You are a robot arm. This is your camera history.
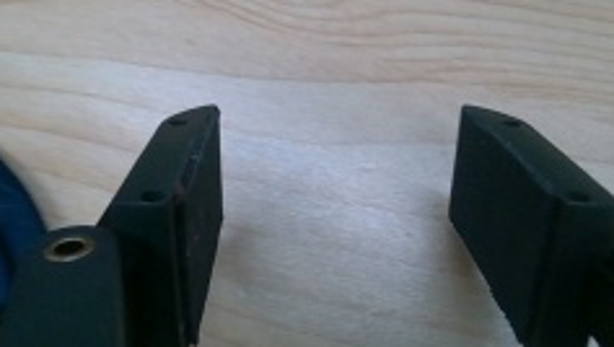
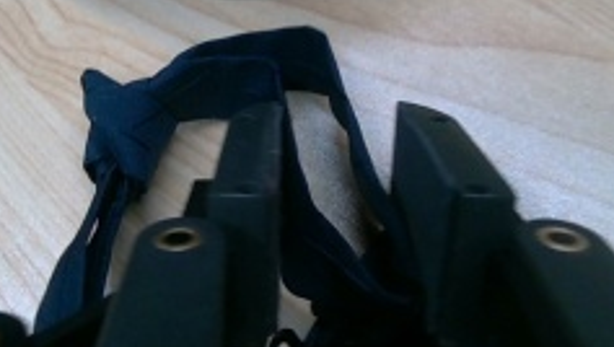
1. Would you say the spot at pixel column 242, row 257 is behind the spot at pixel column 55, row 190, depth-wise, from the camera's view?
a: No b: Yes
a
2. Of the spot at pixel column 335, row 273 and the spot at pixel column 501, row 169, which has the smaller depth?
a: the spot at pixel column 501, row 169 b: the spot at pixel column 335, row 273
b
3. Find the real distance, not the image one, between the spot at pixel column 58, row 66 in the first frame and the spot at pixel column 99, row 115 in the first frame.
0.019 m
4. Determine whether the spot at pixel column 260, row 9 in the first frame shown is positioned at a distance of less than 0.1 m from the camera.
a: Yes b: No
b
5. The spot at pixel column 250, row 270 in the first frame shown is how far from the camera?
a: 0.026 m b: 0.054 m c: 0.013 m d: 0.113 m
d
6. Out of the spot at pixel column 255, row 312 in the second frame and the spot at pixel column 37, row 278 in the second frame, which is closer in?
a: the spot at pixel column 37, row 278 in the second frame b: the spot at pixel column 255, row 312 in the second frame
b
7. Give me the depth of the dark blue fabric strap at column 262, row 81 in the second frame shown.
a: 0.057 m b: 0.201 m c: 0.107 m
c
